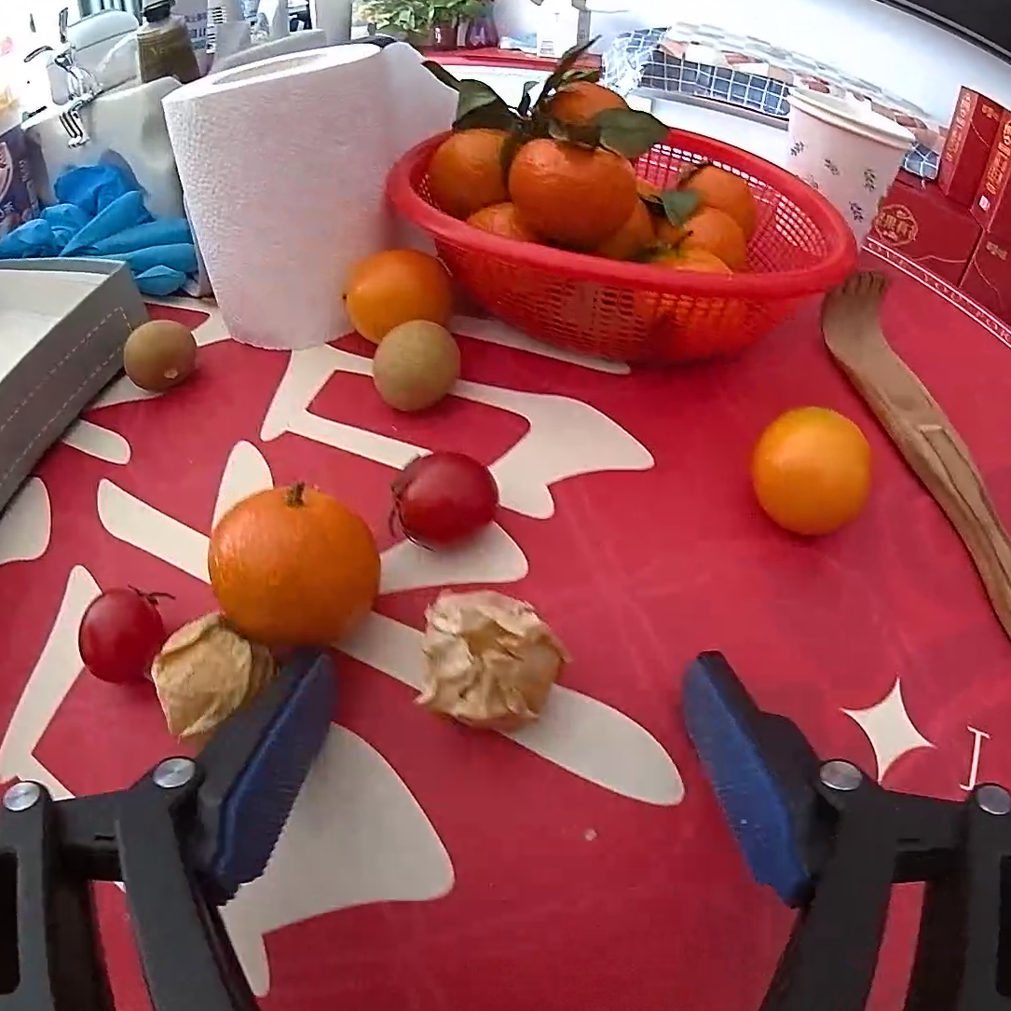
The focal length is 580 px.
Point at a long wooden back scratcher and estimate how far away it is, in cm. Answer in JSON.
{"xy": [919, 427], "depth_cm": 16.3}
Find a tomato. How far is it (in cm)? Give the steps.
Location: (443, 494)
Endpoints: (393, 499), (498, 499)
Apparent span = 498 - 393 = 105 px
Real span ~ 2.4 cm
Depth = focal length * real span / apparent span = 580 * 2.4 / 105 = 13.3 cm
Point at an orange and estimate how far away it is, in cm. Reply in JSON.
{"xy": [810, 460], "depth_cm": 12.7}
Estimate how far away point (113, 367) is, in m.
0.179
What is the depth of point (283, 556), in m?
0.104
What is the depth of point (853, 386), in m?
0.188
